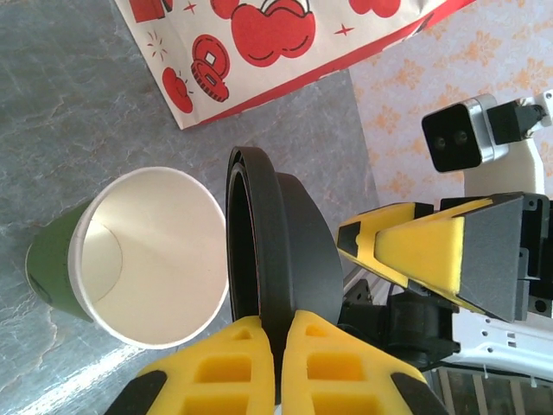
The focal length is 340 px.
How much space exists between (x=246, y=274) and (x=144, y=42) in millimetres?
240

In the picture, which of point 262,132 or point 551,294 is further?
point 262,132

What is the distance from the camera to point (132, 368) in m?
0.256

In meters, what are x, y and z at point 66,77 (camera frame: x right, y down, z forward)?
(-0.150, -0.096, 0.246)

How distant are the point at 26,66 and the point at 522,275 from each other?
32.1cm

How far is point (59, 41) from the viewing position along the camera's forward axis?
9.66 inches

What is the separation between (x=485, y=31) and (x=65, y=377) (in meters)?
0.747

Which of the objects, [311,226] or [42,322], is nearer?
[311,226]

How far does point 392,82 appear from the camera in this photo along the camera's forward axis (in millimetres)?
687

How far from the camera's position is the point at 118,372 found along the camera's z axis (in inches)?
9.74

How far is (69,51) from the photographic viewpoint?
250 mm

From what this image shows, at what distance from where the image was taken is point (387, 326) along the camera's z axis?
1.436ft

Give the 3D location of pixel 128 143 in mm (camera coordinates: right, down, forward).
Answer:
(-118, -53, 277)

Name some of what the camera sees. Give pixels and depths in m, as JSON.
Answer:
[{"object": "black lid", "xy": [281, 251], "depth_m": 0.084}]

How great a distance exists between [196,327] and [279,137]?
1.050 feet

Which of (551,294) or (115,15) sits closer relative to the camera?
(551,294)

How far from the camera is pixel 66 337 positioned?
8.82 inches

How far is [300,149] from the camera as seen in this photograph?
0.487m
